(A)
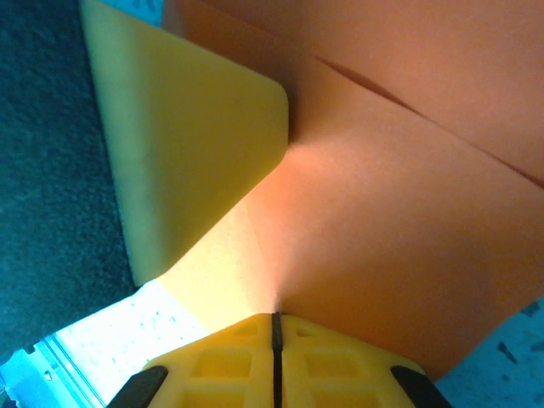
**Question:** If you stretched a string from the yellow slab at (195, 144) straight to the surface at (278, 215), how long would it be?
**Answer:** around 0.039 m

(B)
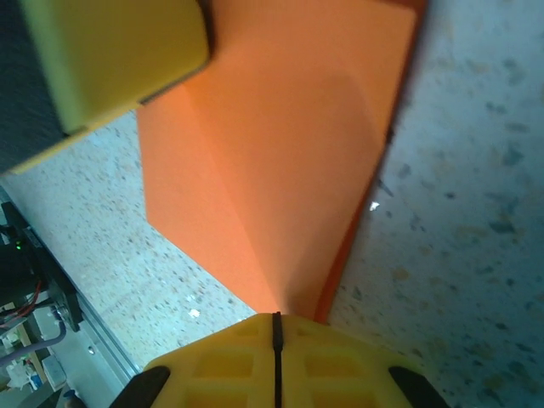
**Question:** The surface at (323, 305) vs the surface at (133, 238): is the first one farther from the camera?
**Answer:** no

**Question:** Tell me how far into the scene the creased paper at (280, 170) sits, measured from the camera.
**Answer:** around 0.083 m

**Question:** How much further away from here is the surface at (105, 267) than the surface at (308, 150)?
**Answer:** around 0.148 m

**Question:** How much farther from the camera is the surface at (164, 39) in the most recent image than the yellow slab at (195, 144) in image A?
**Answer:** 0.026 m

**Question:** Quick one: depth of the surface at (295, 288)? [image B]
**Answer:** around 0.095 m

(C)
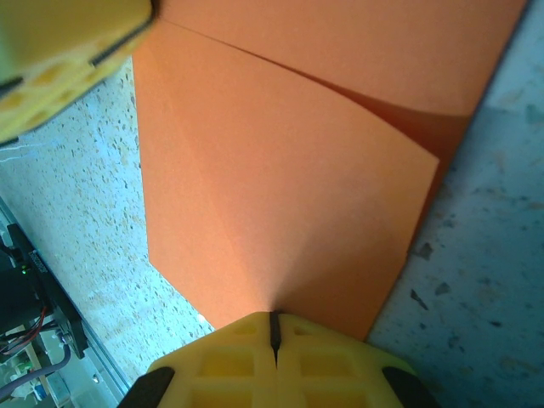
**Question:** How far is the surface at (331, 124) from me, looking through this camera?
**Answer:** around 0.062 m

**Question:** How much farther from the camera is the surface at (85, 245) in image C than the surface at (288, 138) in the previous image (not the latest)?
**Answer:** 0.137 m

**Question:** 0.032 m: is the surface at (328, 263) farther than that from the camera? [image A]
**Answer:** yes

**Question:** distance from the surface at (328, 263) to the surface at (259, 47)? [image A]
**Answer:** around 0.049 m

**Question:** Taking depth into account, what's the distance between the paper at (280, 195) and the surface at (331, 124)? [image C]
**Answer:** around 0.022 m

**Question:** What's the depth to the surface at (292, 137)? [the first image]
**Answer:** around 0.071 m

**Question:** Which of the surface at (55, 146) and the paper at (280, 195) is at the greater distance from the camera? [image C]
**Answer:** the surface at (55, 146)

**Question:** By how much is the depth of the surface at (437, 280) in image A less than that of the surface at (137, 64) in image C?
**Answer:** 0.038 m

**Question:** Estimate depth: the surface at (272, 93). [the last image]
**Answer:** around 0.068 m

